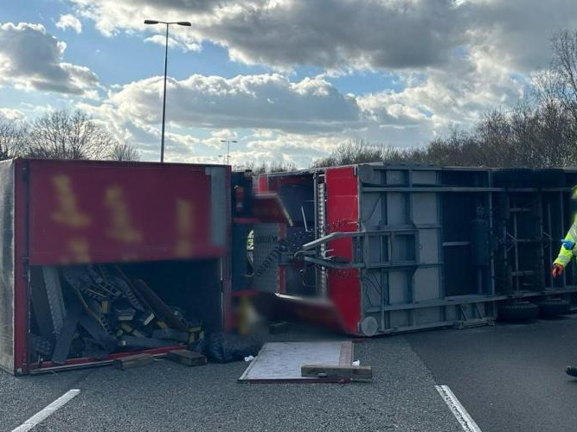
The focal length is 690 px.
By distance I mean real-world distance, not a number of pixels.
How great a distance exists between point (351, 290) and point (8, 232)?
173 inches

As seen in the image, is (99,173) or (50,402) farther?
(99,173)

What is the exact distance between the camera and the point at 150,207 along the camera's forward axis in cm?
854

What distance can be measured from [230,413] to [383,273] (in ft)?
13.5

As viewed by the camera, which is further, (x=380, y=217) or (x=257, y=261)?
(x=257, y=261)

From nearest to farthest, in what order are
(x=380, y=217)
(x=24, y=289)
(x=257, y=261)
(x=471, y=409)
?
1. (x=471, y=409)
2. (x=24, y=289)
3. (x=380, y=217)
4. (x=257, y=261)

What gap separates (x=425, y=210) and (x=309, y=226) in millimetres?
2092

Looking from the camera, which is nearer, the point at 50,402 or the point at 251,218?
the point at 50,402

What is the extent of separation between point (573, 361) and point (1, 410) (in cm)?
597

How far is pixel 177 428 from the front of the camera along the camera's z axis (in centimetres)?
568

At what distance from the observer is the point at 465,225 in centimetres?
1032

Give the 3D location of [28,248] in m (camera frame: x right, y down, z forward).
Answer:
(-2.79, 0.36, 7.69)

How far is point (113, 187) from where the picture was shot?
8.32m

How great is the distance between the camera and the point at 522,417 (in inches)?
219

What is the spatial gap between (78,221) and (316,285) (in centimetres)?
373

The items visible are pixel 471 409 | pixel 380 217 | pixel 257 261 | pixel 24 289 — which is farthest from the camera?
pixel 257 261

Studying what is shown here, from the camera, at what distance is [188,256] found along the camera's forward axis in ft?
28.6

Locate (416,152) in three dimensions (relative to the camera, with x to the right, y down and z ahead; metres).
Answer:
(11.57, -5.73, 61.36)

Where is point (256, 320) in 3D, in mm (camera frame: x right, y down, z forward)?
(-513, 1725, 11311)

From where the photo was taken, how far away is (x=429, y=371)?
24.3 feet

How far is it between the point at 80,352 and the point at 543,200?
7.47 metres

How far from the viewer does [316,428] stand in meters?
5.49

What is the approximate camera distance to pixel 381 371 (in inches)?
294
